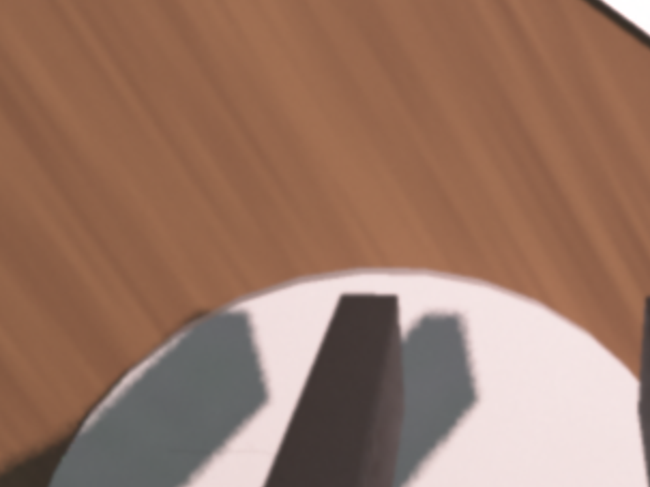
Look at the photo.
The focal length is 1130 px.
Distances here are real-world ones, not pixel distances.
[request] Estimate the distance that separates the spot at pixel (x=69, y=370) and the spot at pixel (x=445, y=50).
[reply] Around 69 mm
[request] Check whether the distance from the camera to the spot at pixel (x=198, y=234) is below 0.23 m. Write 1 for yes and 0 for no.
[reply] 1
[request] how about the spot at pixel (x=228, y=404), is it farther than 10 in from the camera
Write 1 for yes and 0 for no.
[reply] 0
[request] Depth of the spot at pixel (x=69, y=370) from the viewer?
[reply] Around 167 mm
